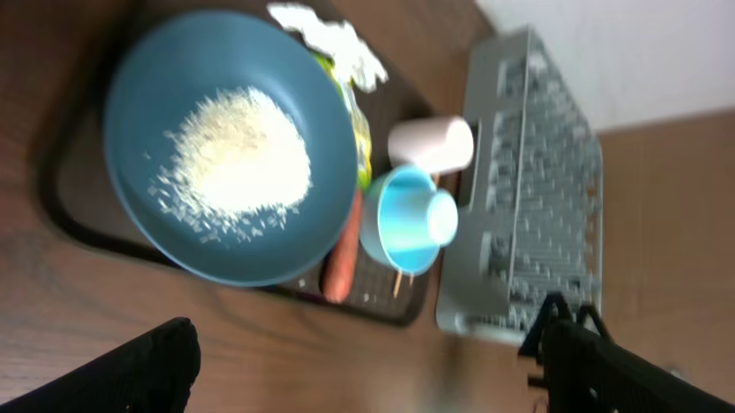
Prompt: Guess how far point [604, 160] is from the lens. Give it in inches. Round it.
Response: 39 inches.

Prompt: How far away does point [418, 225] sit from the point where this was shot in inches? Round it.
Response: 15 inches.

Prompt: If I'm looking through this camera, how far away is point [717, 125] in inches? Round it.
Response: 34 inches.

